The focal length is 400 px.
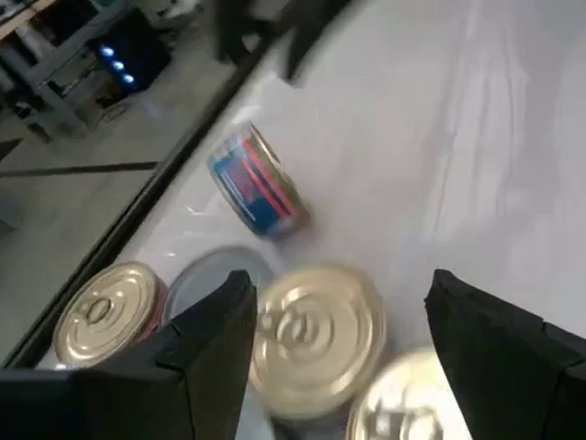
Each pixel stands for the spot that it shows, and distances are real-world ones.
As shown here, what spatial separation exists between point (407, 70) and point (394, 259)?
0.249 m

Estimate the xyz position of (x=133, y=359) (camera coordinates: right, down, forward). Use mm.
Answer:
(-24, 22, 61)

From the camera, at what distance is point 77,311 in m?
0.307

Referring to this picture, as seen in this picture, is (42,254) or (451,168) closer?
(451,168)

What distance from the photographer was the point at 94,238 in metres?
2.103

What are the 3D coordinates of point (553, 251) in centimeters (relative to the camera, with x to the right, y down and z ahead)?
(15.6, 1.9, 23.1)

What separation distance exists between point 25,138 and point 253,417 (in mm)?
4461

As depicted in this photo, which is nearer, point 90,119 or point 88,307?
point 88,307

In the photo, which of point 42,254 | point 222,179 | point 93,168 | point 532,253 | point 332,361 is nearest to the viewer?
point 332,361

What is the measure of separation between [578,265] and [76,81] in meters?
4.092

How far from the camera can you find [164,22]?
375.2 centimetres

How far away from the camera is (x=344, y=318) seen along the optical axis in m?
0.210

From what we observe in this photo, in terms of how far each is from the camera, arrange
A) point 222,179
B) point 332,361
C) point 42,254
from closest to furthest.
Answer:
point 332,361
point 222,179
point 42,254

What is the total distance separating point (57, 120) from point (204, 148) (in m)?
3.724

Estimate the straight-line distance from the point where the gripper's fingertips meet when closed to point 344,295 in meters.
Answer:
0.113

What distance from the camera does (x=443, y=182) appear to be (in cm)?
30.0

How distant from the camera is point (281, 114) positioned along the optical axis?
18.38 inches

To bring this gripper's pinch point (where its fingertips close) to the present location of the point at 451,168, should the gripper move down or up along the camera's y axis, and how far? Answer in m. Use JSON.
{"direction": "up", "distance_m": 0.061}

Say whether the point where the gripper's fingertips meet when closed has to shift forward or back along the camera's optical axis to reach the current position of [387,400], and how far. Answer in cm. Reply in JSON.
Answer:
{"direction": "forward", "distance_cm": 6.5}

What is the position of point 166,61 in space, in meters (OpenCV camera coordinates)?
(-1.149, -1.439, 3.629)

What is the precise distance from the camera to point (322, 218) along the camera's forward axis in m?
0.326

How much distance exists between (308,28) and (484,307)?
7.37 inches

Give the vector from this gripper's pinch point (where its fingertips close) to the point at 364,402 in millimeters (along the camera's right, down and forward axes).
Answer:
(19, 63, 69)

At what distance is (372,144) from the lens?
36.4cm

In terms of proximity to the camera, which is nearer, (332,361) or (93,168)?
(332,361)

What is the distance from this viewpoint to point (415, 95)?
38.8 cm

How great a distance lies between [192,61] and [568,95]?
3.450m
